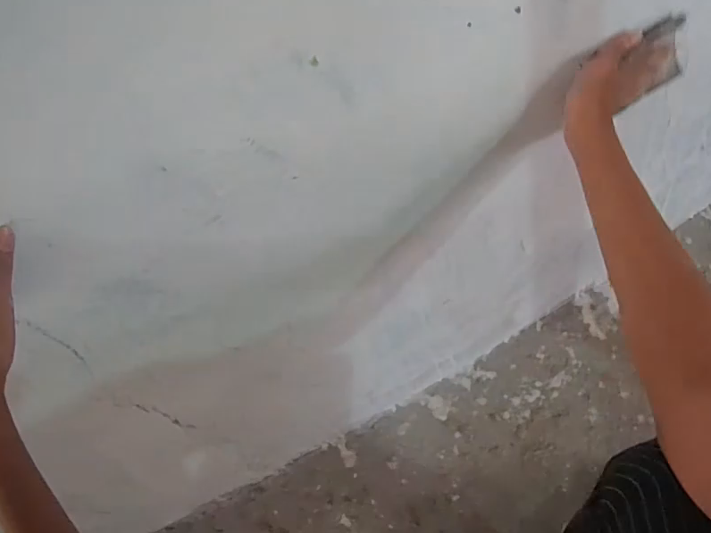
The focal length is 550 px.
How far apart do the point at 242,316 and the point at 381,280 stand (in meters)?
0.15

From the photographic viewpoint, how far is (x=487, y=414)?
805 millimetres

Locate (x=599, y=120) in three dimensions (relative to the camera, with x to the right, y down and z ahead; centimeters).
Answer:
(19.6, -12.0, 40.5)

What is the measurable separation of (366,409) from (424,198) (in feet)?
1.35

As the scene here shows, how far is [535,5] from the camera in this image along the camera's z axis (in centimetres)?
37.3

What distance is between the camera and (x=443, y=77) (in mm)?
394

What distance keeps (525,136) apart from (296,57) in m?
0.25

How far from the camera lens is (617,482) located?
1.004 ft

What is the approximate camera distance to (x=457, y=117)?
431mm

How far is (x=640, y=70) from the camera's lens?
459 mm

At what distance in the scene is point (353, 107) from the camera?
0.39 meters

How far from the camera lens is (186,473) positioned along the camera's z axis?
70.2 centimetres

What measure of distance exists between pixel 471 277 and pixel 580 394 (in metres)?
0.30

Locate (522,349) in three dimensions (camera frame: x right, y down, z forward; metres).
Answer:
(0.262, 0.134, 0.839)

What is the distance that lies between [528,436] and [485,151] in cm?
48.4

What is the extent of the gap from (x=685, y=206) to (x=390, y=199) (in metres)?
0.60

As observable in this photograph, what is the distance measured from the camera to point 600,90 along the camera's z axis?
40.5 cm

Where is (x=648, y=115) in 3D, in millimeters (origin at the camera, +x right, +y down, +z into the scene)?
(323, -172, 536)
